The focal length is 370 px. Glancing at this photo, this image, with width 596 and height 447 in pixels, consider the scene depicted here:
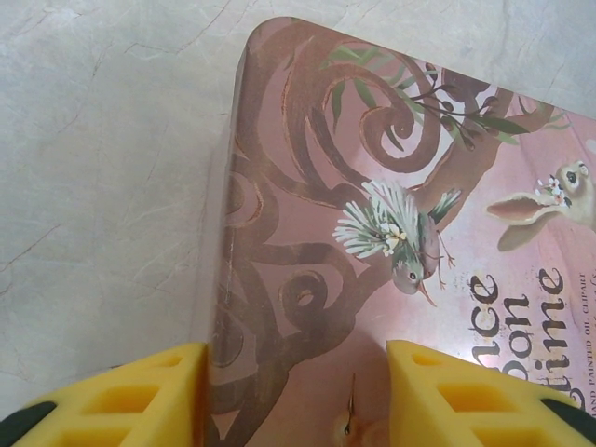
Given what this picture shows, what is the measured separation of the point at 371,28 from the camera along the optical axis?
22.2 cm

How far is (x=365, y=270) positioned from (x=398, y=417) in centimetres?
3.4

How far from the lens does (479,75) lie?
24.9 centimetres

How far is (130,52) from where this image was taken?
0.551 ft

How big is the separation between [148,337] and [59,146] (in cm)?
8.8

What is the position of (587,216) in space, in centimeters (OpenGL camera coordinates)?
(10.2, 0.3, -12.5)

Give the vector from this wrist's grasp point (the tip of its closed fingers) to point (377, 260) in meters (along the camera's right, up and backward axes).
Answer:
(0.021, 0.026, -0.001)

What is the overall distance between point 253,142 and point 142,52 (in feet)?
0.388

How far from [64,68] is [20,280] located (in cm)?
9.1

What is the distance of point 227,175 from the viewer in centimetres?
8.7

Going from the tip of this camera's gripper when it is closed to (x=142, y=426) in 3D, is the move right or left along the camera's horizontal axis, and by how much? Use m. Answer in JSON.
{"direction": "left", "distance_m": 0.025}

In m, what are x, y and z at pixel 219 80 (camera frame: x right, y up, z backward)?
(-0.036, 0.072, -0.181)

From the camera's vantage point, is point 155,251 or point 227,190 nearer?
point 227,190

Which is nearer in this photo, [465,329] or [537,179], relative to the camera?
[465,329]

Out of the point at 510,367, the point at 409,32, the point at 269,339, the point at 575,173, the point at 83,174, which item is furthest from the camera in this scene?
the point at 409,32

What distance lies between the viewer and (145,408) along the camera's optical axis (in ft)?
0.217

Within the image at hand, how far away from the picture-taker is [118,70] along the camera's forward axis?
0.165 metres

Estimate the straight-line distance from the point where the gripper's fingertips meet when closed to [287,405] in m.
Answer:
0.014

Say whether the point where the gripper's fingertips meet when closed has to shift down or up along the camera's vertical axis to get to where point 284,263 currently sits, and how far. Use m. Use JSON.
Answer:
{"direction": "up", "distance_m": 0.026}

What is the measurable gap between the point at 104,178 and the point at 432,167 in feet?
0.427

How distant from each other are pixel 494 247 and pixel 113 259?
0.462ft

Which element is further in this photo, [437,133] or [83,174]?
[83,174]

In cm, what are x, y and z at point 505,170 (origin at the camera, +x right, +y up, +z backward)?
(6.8, 1.7, -11.6)

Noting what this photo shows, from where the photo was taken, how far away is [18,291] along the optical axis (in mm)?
137

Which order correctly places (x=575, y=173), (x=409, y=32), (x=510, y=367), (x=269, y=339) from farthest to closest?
(x=409, y=32) → (x=575, y=173) → (x=510, y=367) → (x=269, y=339)

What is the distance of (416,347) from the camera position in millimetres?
84

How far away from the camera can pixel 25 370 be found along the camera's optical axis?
133mm
